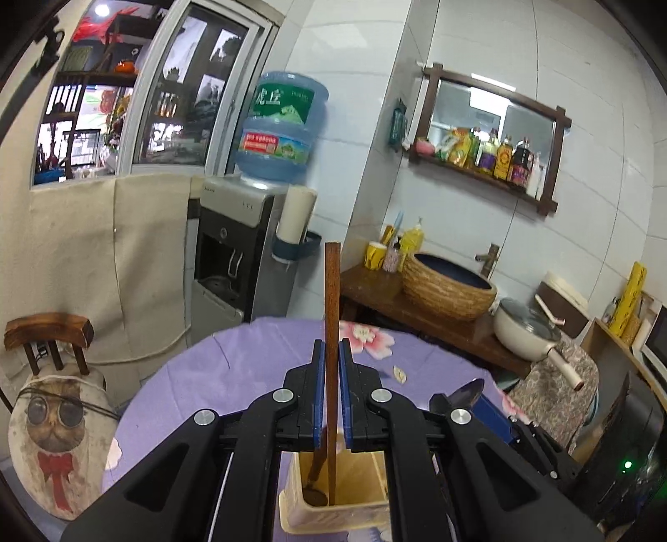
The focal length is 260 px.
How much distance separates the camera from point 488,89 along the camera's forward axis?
774 millimetres

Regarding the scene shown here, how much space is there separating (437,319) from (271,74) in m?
0.983

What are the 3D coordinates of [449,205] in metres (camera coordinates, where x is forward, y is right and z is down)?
(1.063, 0.538, -0.347)

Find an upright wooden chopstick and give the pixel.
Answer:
[332, 317]

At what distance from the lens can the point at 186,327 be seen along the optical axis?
998 millimetres

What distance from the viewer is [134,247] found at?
652mm

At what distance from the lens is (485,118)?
861 mm

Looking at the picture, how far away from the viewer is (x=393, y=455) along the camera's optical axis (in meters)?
0.052

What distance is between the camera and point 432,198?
1.092 meters

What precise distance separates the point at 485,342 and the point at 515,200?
2.225 feet

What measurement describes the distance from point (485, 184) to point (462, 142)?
0.219 meters

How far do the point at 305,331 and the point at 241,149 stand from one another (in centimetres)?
62.7

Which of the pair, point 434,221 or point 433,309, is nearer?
point 433,309

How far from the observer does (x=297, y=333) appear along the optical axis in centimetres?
52.8

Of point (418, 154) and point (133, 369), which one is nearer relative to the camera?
point (133, 369)

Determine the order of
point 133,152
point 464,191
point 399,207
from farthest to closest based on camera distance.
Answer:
1. point 399,207
2. point 464,191
3. point 133,152

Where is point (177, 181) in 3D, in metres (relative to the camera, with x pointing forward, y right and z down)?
(0.719, -0.538, -0.345)

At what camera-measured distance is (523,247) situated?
0.934 metres
